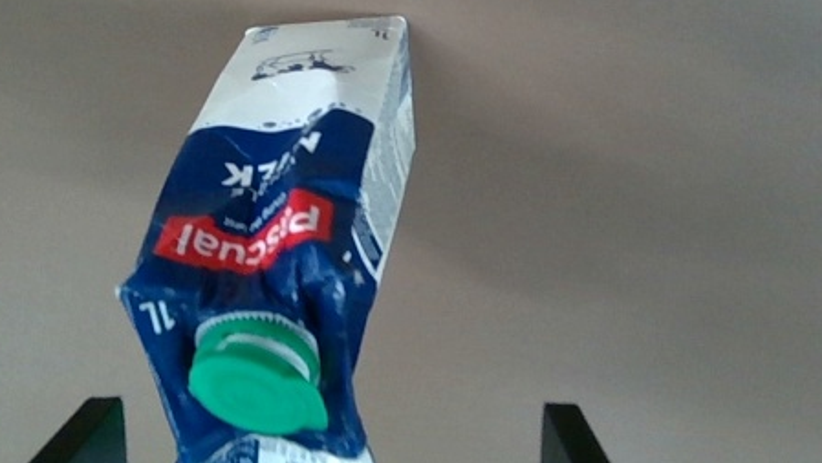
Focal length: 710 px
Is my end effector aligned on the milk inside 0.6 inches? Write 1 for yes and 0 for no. 0
